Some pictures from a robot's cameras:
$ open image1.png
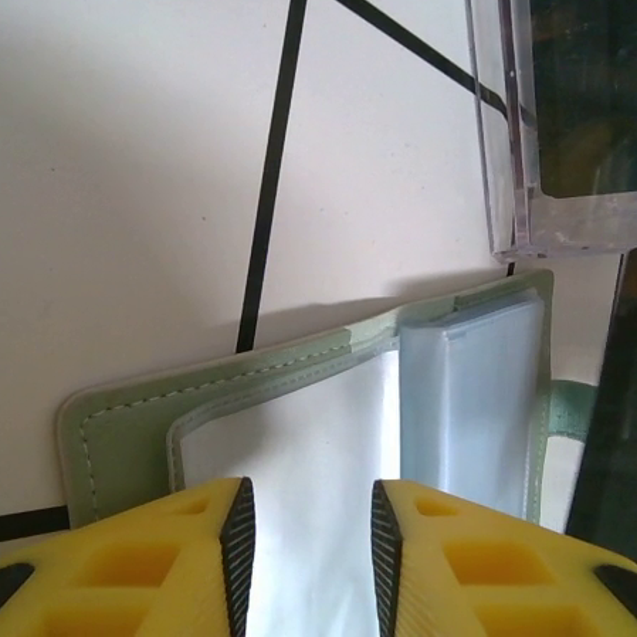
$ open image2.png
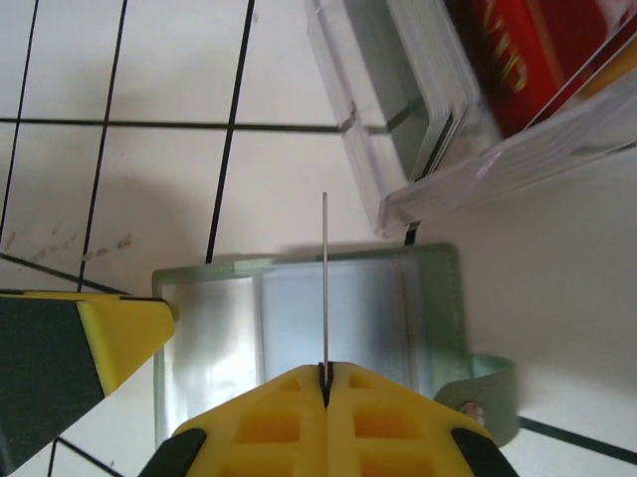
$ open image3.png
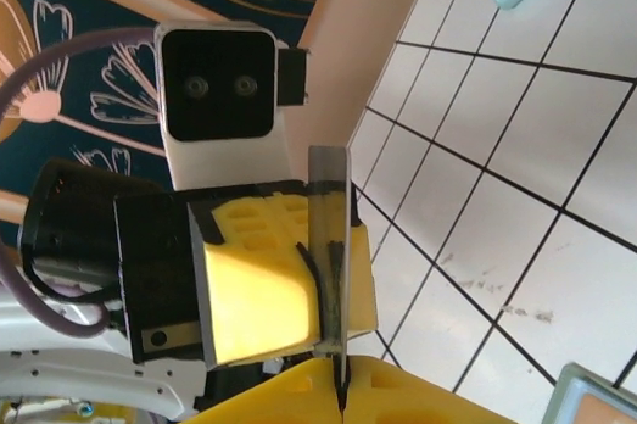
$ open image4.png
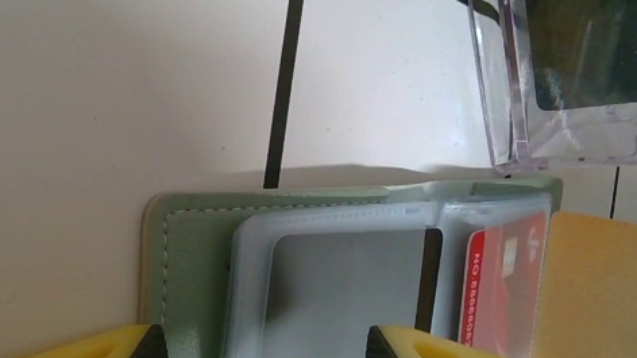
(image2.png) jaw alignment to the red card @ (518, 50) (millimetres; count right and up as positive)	[51, 72]
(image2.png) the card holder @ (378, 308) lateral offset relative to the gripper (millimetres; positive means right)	22
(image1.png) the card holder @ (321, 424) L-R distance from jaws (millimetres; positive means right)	2
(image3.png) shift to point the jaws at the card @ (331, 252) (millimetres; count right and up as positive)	[-2, 18]
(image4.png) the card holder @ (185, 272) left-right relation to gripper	left
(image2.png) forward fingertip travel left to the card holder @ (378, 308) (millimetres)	61
